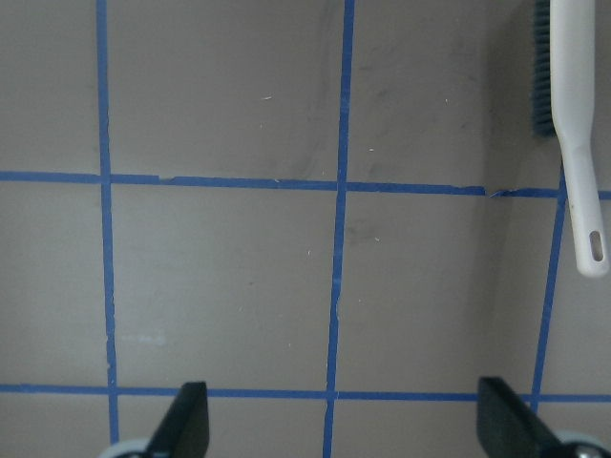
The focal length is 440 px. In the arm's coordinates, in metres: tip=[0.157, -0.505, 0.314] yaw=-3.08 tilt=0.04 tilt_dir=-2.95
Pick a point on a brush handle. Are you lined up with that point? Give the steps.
Brush handle: pixel (571, 16)
Spot straight below the gripper: (309, 255)
Offset right in the image ≈ 0.238 m
Offset up in the image ≈ 0.218 m
Image right, in the arm's axes = (cos(yaw), sin(yaw)) = (cos(-3.08), sin(-3.08)) = (-0.998, -0.062)
Image up, in the arm's axes = (-sin(yaw), cos(yaw)) = (0.062, -0.998)
Move = offset right × image right + offset up × image up = 0.238 × (-0.998, -0.062) + 0.218 × (0.062, -0.998) = (-0.224, -0.232) m
Target = tip + move = (0.157, -0.505) + (-0.224, -0.232) = (-0.067, -0.737) m
Length of the move = √((-0.224)² + (-0.232)²) = 0.322 m
Lined up (within 0.02 m)? 0.322 ≥ 0.02, so no
